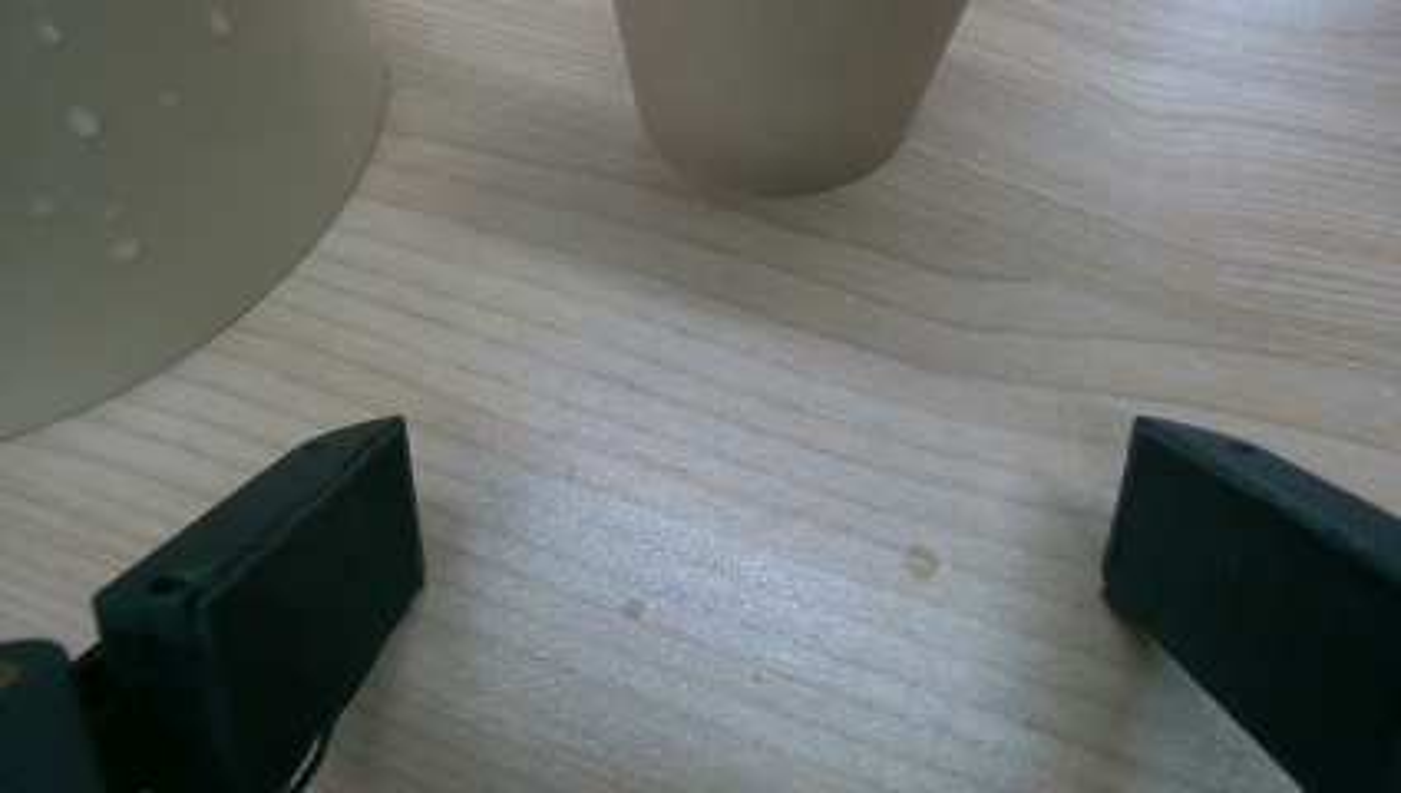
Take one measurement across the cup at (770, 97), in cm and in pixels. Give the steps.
True span ≈ 4.7 cm
Edges: (636, 97), (920, 97)
Span in the image = 920 − 636 = 284 px
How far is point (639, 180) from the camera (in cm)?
12.7
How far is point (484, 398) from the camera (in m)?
0.108
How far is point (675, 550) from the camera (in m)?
0.098
